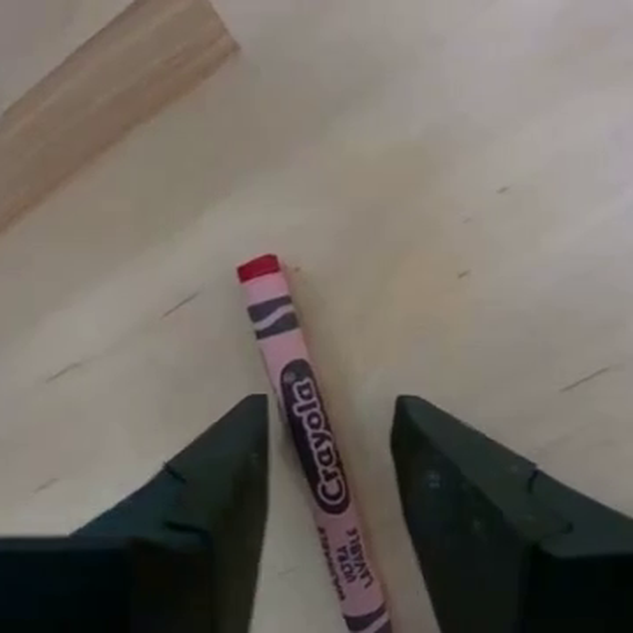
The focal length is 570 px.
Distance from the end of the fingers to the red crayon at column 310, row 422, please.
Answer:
roughly 0.7 centimeters
